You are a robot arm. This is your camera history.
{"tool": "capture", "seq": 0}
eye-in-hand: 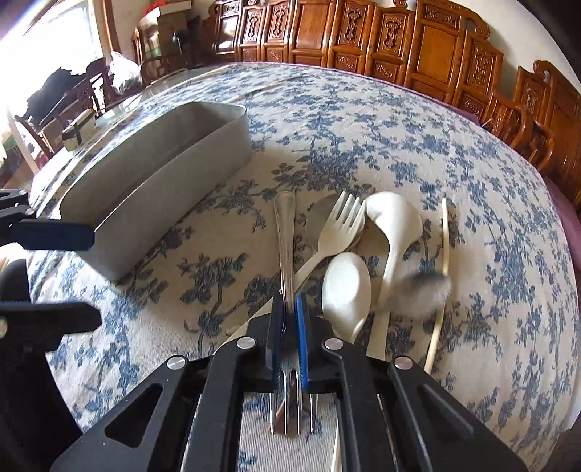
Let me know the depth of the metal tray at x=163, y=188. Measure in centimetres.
That's 14.9 centimetres.
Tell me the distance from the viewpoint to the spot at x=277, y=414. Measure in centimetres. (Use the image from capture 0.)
Depth: 10.0 centimetres.
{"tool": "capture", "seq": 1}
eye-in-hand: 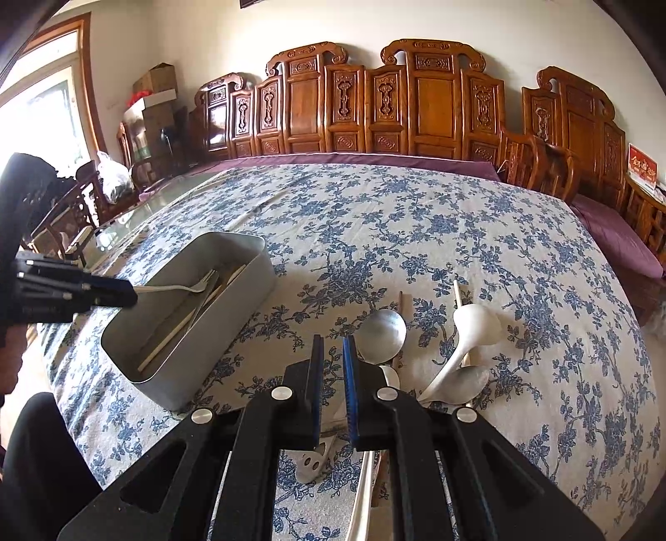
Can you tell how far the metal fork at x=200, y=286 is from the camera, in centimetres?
Around 30.9 centimetres.
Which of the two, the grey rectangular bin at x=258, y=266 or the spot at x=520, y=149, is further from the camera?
The spot at x=520, y=149 is farther.
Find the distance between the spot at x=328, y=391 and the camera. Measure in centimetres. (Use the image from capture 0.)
6.7 centimetres from the camera.
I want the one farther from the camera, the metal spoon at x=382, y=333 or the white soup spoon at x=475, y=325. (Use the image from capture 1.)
I'd go with the metal spoon.
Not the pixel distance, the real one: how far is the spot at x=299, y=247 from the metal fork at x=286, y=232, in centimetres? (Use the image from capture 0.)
1.5 centimetres or so.
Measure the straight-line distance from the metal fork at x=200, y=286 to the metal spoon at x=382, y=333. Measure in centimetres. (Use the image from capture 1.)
Close to 23.7 centimetres.
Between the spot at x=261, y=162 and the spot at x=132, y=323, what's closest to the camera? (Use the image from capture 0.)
That would be the spot at x=132, y=323.
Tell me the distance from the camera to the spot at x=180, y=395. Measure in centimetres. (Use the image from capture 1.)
It's roughly 17.8 centimetres from the lens.
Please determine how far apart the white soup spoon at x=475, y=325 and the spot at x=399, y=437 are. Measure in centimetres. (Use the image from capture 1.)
roughly 17.3 centimetres
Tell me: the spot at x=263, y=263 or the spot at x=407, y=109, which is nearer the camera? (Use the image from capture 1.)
It looks like the spot at x=263, y=263 is nearer.
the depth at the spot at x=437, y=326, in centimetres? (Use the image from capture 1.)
Maybe 23.2 centimetres.
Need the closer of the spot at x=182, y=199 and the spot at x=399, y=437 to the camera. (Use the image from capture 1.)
Pretty sure it's the spot at x=399, y=437.
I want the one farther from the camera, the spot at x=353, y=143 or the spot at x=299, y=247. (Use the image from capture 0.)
the spot at x=353, y=143
